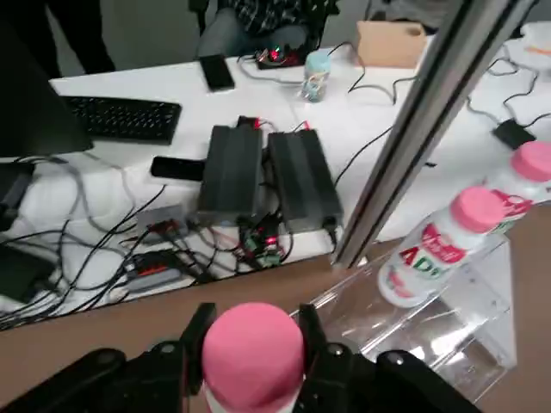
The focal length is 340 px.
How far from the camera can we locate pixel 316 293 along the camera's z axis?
63.4 centimetres

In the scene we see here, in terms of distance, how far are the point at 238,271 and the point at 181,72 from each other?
639 mm

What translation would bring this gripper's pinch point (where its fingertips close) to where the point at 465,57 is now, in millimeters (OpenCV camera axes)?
(167, -181, 123)

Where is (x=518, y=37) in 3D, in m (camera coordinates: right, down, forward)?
(0.831, -0.598, 1.140)

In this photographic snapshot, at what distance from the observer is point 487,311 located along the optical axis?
551 millimetres

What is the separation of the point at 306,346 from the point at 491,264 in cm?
49.5

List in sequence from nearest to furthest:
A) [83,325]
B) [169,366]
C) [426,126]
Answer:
[169,366]
[426,126]
[83,325]

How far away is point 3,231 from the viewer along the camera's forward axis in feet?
2.200

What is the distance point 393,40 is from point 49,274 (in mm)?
1032

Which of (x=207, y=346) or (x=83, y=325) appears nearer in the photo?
(x=207, y=346)

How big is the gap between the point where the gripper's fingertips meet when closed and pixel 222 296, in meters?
0.488

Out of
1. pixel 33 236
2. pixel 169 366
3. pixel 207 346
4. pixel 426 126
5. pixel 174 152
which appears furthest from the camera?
pixel 174 152

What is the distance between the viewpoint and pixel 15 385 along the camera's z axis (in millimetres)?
529

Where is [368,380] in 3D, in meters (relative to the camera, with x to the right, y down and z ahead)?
(0.028, 0.051, 0.100)

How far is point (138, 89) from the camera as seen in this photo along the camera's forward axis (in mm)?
918

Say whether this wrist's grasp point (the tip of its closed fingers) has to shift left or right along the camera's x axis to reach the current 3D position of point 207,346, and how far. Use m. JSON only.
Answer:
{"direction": "left", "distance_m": 0.018}

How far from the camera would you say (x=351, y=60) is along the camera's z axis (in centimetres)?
102.9

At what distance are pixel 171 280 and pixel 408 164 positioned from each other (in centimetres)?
46.8

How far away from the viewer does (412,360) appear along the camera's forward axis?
10.2cm

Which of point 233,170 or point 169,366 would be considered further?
point 233,170

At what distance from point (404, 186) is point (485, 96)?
0.758 meters

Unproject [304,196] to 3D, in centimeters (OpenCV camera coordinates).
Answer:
(5.6, -3.0, 69.2)

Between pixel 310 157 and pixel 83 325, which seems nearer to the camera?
pixel 83 325

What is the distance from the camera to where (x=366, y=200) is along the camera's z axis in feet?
1.617

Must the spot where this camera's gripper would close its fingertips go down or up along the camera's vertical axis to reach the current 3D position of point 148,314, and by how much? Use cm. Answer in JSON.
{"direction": "down", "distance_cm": 13.5}

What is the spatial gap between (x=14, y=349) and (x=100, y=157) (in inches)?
16.95

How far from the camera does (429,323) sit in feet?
1.981
